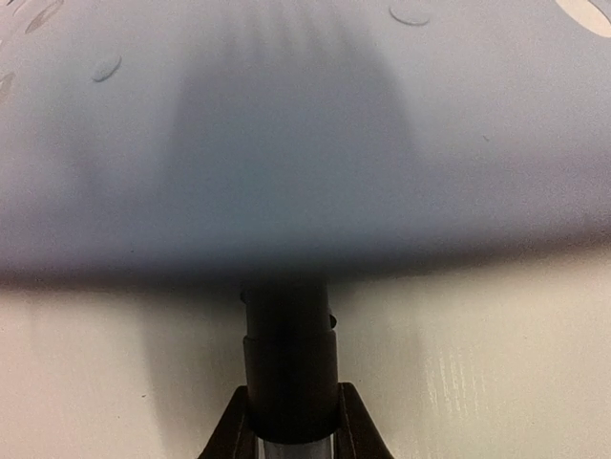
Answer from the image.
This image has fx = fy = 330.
the depth at the spot at <319, 178>?
A. 13.4 cm
B. 19.8 cm
Answer: A.
For this image, is the camera closer to the spot at <239, 308> or not, when compared with the spot at <195, 36>?
A. Yes
B. No
Answer: A.
Tell which is farther away: the spot at <535, 441> or the spot at <406, 32>.
A. the spot at <406, 32>
B. the spot at <535, 441>
Answer: A.
The spot at <472, 129> — depth?
A. 51.4 cm
B. 26.4 cm
C. 13.5 cm
Answer: C.
